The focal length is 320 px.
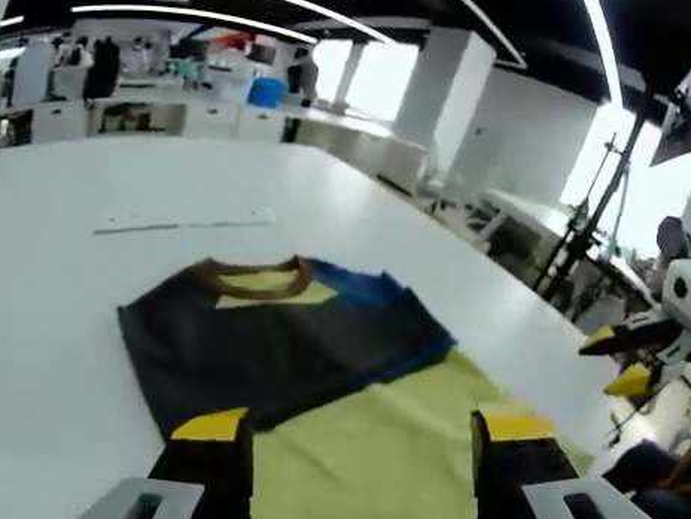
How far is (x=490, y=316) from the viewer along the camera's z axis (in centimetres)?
44.0

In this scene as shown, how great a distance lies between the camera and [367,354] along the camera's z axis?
0.286m

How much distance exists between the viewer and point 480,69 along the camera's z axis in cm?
376.7

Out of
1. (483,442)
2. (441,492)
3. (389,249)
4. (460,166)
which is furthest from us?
(460,166)

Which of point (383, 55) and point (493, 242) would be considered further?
point (383, 55)

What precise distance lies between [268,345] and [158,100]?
7.353 feet

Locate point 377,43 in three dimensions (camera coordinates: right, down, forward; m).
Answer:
(0.543, -4.061, 4.929)

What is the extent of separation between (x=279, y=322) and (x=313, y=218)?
29.4 centimetres

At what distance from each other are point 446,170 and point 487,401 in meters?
4.635

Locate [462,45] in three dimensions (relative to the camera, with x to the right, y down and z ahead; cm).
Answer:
(156.3, -300.6, 344.0)

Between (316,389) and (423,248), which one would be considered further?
(423,248)

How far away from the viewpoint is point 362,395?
9.71 inches

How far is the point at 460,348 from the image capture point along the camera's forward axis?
350 mm

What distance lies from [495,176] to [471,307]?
2592mm

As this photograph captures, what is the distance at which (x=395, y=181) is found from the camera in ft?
12.339

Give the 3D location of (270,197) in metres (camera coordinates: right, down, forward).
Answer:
(-0.142, -0.118, 0.580)

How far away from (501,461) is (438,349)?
0.256 m

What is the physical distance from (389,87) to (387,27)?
1.305 meters

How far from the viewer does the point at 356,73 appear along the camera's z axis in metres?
5.301

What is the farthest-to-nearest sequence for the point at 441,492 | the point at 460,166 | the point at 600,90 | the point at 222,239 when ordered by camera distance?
the point at 460,166
the point at 600,90
the point at 222,239
the point at 441,492

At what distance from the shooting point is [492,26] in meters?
2.828

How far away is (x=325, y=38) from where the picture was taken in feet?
18.500
